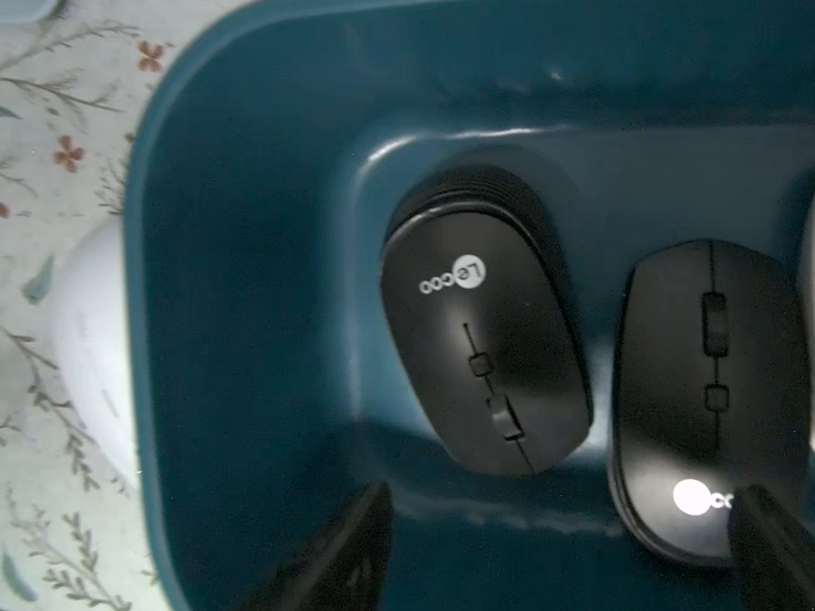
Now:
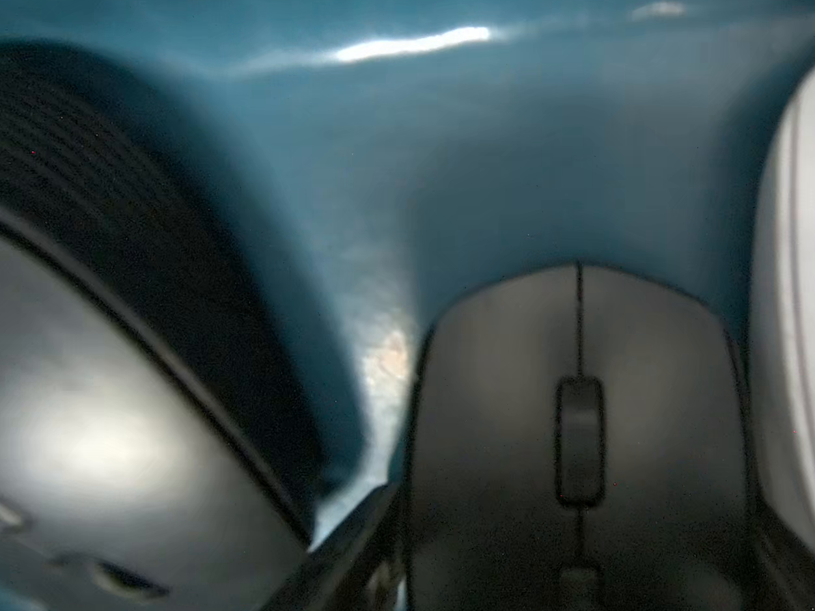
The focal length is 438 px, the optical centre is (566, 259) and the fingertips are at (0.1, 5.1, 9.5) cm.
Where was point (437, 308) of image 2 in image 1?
[638, 258]
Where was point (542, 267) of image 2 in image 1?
[692, 241]
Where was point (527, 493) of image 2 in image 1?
[689, 349]
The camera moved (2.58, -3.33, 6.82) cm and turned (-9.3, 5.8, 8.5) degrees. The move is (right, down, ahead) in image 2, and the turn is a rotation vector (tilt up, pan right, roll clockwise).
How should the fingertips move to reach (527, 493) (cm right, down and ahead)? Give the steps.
In image 1: (689, 349)
Lens distortion: small
With the camera's turn undone = (689, 349) rotated by (9.3, -5.8, -8.5) degrees = (647, 261)
Disparity in y = 261 - 493 = -232 px
Pixels from centre = 261 - 259 = 2 px
Depth = (focal length * move down - pixels from centre * move ahead) / disparity = (438 * (-3.33) - 2 * 6.82) / (-232) = (-1458.54 - 13.64) / (-232) = -1472.18 / (-232) = 6.3 cm
Right of the camera ≈ -0.6 cm
Down from the camera ≈ 3.2 cm
From the fingertips = (right, down, depth) - fingertips = (-0.6, 3.2, 6.3) - (0.1, 5.1, 9.5) = (-0.7, -1.9, -3.2) cm
Would the fingertips close on that exact spot? no
